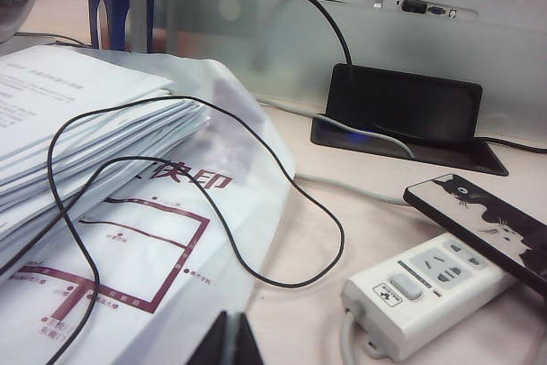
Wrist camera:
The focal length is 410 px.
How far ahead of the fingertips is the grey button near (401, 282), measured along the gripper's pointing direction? about 0.149m
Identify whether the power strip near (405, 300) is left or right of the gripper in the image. right
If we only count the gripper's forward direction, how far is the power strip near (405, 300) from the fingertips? about 0.132m
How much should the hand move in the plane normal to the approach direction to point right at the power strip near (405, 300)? 0.098m right, 0.142m down
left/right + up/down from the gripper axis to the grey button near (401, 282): 0.100m right, 0.142m down
